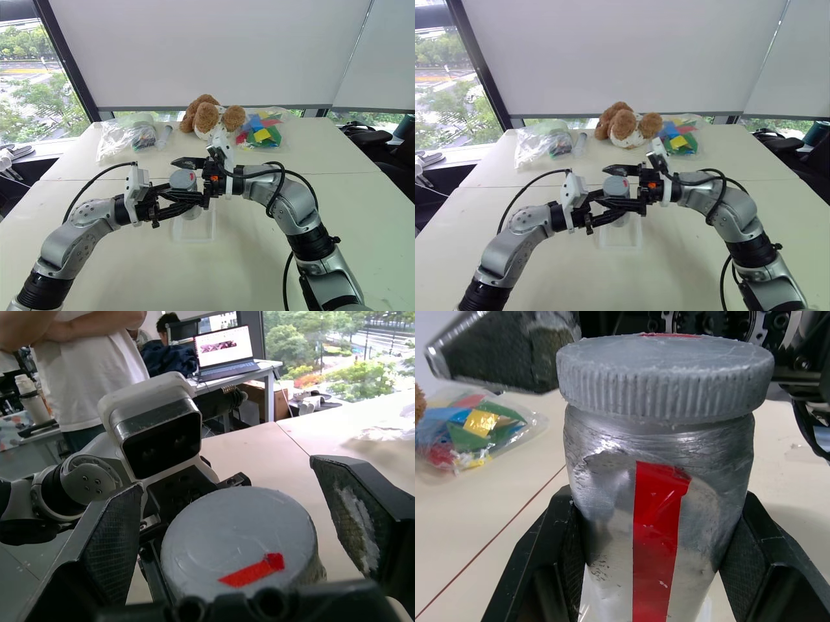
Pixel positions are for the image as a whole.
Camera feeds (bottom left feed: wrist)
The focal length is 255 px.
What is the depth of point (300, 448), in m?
0.535
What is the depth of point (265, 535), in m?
0.076
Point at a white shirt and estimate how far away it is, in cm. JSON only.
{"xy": [84, 356], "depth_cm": 86.4}
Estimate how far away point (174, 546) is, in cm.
8.1
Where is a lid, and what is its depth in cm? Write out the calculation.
Pixel: (236, 537)
Edges: (161, 559), (314, 527)
Apparent span = sqrt((314 - 161)^2 + (559 - 527)^2) = 156 px
True span ≈ 4.9 cm
Depth = focal length * true span / apparent span = 255 * 4.9 / 156 = 8.0 cm
